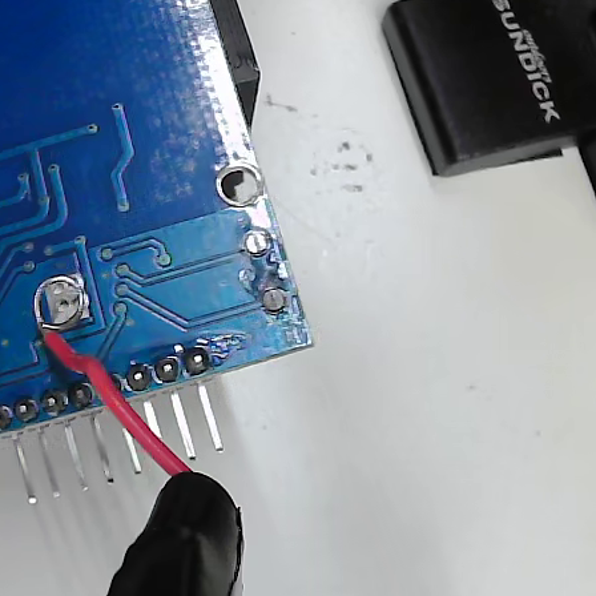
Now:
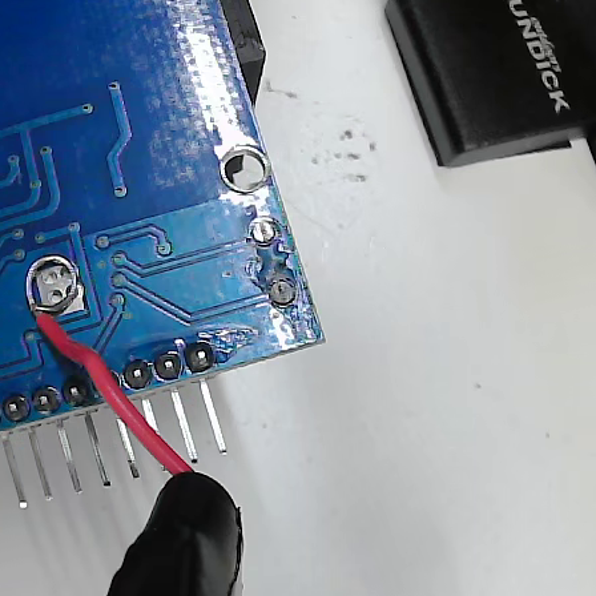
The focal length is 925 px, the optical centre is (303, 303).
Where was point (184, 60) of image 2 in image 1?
[182, 82]
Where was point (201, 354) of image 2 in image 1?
[197, 358]
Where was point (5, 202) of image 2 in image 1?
[15, 217]
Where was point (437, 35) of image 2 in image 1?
[430, 49]
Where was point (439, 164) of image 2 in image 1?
[434, 173]
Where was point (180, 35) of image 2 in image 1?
[178, 58]
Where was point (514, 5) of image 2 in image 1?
[506, 19]
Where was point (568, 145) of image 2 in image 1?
[560, 154]
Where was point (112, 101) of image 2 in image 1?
[115, 121]
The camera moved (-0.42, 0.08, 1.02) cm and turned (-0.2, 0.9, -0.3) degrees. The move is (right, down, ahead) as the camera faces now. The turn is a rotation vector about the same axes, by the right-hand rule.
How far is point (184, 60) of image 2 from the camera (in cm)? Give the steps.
In image 1: (182, 82)
Lens distortion: too large to triangulate
Depth by eye: about 15.8 cm
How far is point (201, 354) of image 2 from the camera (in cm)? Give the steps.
In image 1: (197, 358)
Lens distortion: small
Corrected for the turn = (197, 358) rotated by (0.2, -0.9, 0.3) degrees = (182, 354)
Parallax in x = 182 - 201 = -19 px
Pixels from centre = 182 - 303 = -121 px
Depth = (focal length * move right - pixels from centre * move ahead) / parallax = (925 * (-0.42) - (-121) * 1.02) / (-19) = (-388.5 - (-123.42)) / (-19) = -265.08 / (-19) = 14.0 cm
